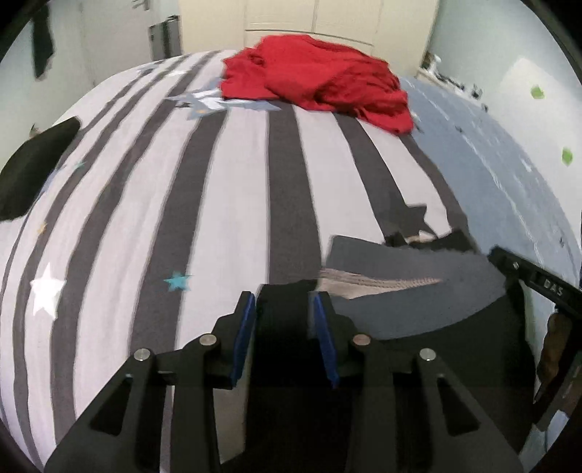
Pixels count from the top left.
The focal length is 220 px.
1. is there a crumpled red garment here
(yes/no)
Yes
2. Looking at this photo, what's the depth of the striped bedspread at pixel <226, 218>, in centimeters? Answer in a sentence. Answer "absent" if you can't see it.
The distance from the camera to the striped bedspread at pixel <226, 218> is 17.5 cm.
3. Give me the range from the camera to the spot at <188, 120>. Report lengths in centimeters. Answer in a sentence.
The z-distance from the camera to the spot at <188, 120> is 26.0 cm.
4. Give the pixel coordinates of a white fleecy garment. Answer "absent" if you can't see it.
absent
